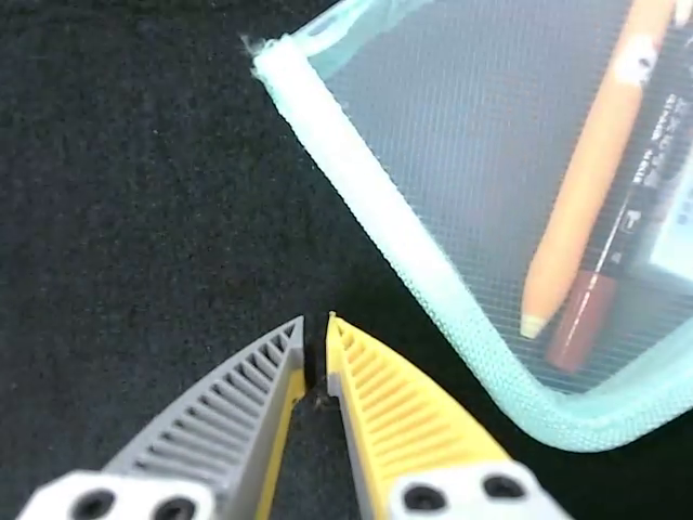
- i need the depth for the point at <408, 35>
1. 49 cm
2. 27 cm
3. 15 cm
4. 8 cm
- 3
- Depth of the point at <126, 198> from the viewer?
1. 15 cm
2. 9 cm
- 1
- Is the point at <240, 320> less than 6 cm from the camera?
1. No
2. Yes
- 1
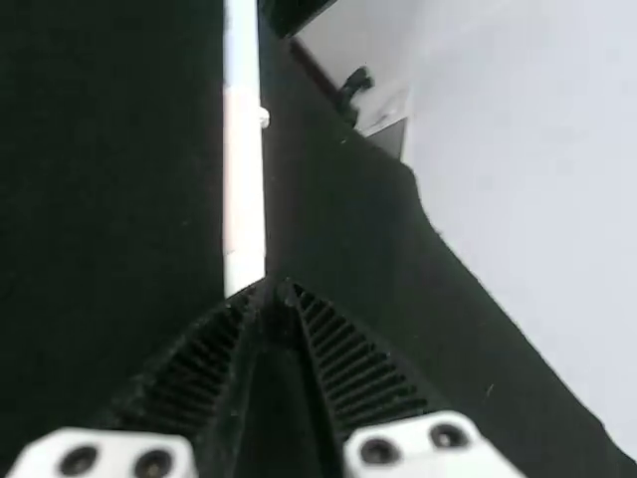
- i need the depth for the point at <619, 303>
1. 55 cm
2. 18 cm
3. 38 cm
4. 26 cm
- 1
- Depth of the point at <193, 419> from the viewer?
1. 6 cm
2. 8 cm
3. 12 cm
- 2
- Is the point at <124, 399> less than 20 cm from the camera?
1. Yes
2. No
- 1
